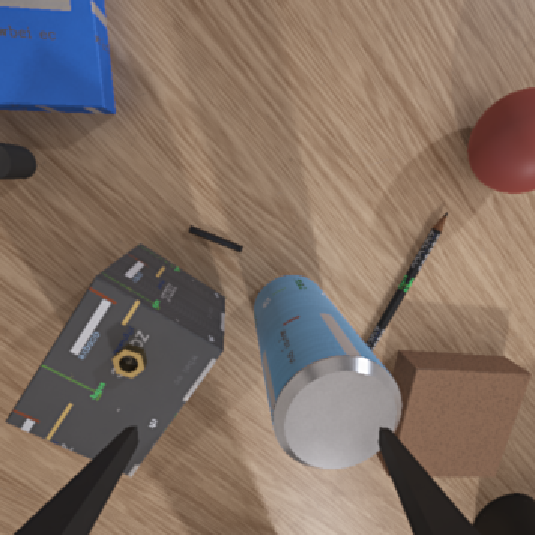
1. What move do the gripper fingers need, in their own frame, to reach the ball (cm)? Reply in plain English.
Head 14.0 centimeters to the right, 9.8 centimeters up and 12.1 centimeters forward.
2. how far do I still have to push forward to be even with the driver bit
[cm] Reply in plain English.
Approximately 15.4 centimeters.
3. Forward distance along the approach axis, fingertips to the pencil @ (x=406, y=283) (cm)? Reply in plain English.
16.9 centimeters.
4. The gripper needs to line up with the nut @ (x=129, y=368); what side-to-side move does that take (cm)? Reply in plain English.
Roughly 6.3 centimeters to the left for the nut @ (x=129, y=368).
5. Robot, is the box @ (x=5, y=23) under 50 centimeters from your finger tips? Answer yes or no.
yes
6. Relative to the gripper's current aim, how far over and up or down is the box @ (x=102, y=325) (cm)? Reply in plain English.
Shift it 7.4 centimeters to the left and 1.1 centimeters up.
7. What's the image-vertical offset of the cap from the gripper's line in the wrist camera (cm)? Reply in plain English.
Looks like 8.7 centimeters up.
